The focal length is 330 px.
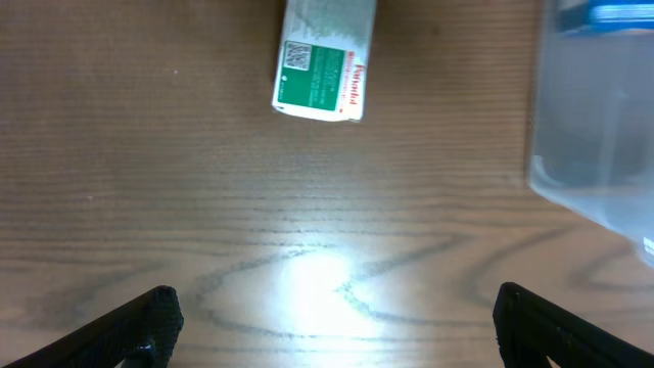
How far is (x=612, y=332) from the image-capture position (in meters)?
0.276

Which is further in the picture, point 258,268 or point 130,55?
point 258,268

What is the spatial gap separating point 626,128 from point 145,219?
1.136 feet

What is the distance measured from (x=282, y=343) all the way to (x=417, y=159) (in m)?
0.172

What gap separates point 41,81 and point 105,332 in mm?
210

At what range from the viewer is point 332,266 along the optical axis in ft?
0.797

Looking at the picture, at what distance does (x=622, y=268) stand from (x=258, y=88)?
31.2 centimetres

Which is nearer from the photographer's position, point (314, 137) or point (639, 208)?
point (314, 137)

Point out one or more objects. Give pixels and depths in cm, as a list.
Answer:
- box [323,66]: 18.4 cm

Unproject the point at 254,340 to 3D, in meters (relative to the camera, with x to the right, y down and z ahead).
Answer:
(-0.057, 0.119, 0.252)

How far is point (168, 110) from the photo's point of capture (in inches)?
8.31

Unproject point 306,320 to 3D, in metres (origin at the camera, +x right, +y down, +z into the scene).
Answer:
(-0.018, 0.103, 0.251)

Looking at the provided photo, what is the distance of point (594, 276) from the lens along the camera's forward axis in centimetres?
26.2

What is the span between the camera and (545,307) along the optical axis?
0.076 metres

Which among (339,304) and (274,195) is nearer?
(274,195)

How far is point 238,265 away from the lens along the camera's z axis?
0.780ft

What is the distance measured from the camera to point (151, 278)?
235 millimetres

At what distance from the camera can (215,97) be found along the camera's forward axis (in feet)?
0.694
